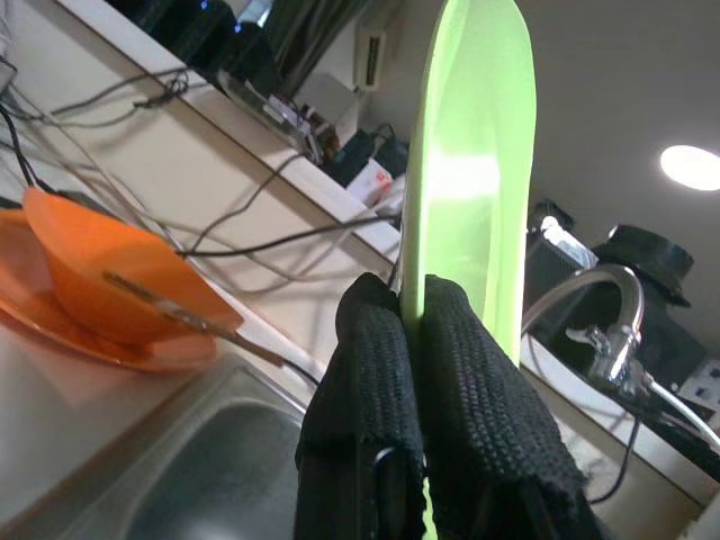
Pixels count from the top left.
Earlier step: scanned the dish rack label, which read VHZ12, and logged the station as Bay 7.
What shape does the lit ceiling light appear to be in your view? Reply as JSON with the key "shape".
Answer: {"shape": "oval"}
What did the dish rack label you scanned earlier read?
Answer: VHZ12
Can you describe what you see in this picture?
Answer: A dark, textured gripper holds a bright green object near a metal sink, with orange dishes, loose cables and a faucet around it in a tilted view.
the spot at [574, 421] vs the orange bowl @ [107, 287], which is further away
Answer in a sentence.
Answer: Of the spot at [574, 421] and the orange bowl @ [107, 287], the one with the larger depth is the spot at [574, 421].
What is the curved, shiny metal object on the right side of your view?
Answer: A faucet
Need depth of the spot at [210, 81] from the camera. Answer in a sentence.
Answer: The distance between the camera and the spot at [210, 81] comes out to 57.3 centimetres.
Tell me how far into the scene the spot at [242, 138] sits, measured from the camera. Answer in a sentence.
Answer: The z-distance from the camera to the spot at [242, 138] is 58.1 centimetres.
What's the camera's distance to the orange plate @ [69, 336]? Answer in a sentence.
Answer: The orange plate @ [69, 336] lies at roughly 31.8 centimetres from the camera.
